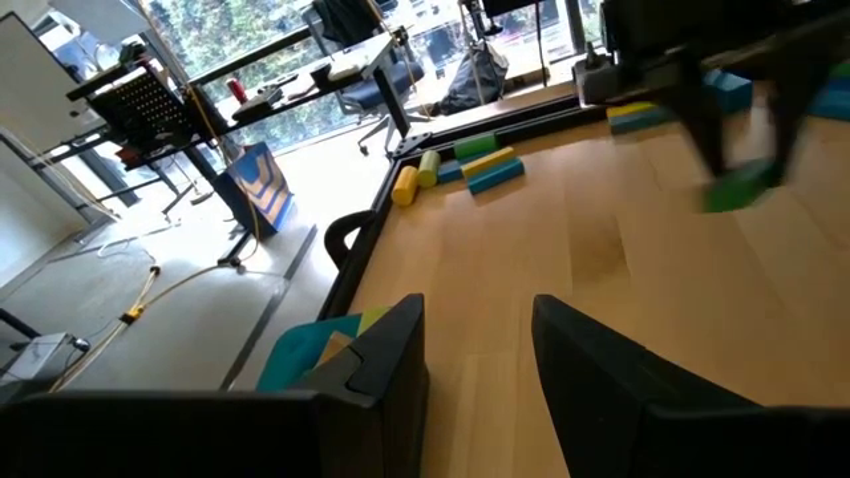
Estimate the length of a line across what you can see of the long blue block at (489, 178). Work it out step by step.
Physical size ≈ 7.4 cm
Edge pixels: (469, 188), (522, 164)
Size in pixels = √((522 − 469)² + (188 − 164)²) = 58 px
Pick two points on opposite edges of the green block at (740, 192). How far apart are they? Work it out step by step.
Physical size ≈ 2.1 cm
Edge pixels: (730, 173), (747, 205)
Size in pixels = √((747 − 730)² + (205 − 173)²) = 36 px
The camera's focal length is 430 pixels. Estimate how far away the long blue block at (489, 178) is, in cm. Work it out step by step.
Depth = focal length × physical size ÷ size in pixels = 430 × 7.4 ÷ 58 = 54.9 cm
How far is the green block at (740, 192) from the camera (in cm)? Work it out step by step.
Depth = focal length × physical size ÷ size in pixels = 430 × 2.1 ÷ 36 = 25.1 cm
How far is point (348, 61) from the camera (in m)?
2.00
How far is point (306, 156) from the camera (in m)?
3.56
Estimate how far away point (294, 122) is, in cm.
352.9
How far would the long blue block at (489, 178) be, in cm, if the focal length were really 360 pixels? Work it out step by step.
Depth = focal length × physical size ÷ size in pixels = 360 × 7.4 ÷ 58 = 45.9 cm
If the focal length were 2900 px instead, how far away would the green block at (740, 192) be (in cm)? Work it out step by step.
Depth = focal length × physical size ÷ size in pixels = 2900 × 2.1 ÷ 36 = 169.2 cm
